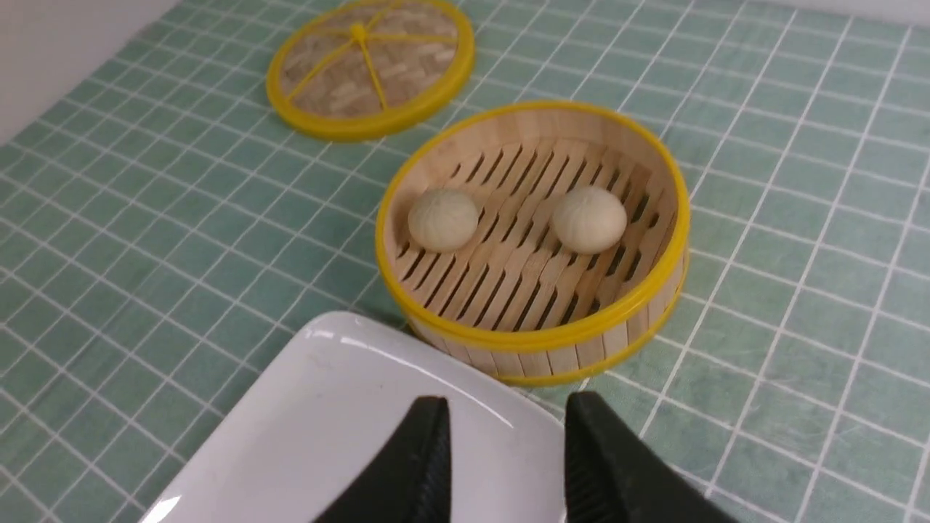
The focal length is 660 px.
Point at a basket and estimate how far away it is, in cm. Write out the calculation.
Position in the image: (538, 311)
Edges: (376, 243), (686, 243)
Apparent size = 686 − 376 = 310 px
Actual size ≈ 21.9 cm
Distance from the camera = focal length × actual size / apparent size = 660 × 21.9 / 310 = 46.6 cm
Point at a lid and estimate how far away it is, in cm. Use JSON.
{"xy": [373, 64], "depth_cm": 68.7}
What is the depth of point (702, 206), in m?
0.53
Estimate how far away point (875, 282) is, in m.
0.46
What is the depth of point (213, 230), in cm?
64.0
